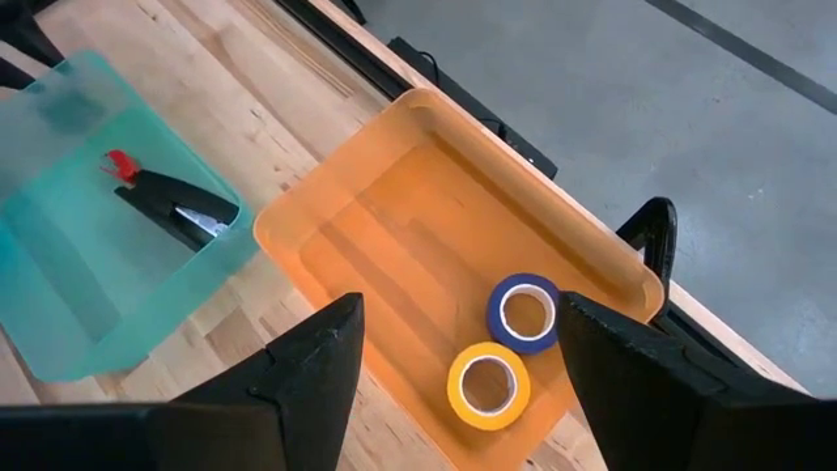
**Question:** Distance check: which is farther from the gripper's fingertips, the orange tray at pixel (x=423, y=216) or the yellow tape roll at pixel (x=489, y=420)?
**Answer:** the orange tray

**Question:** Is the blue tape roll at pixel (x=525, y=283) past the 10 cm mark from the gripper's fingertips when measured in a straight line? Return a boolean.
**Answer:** true

